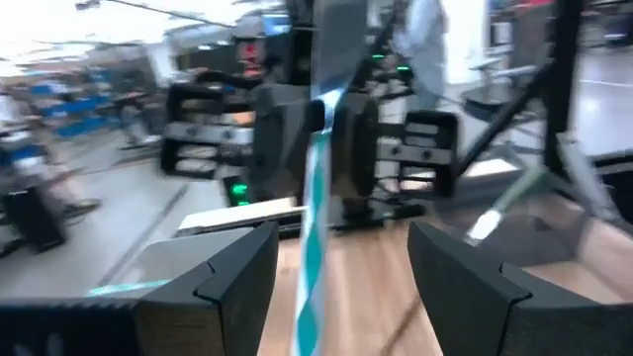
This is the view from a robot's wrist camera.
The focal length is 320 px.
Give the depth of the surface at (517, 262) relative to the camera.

Maybe 42.7 cm.

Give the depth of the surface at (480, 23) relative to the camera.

Maybe 413.3 cm.

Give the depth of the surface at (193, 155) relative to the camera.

Maybe 19.9 cm.

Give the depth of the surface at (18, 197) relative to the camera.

Maybe 267.8 cm.

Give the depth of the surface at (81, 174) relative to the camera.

Maybe 466.1 cm.

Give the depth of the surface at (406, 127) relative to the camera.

Maybe 21.3 cm.

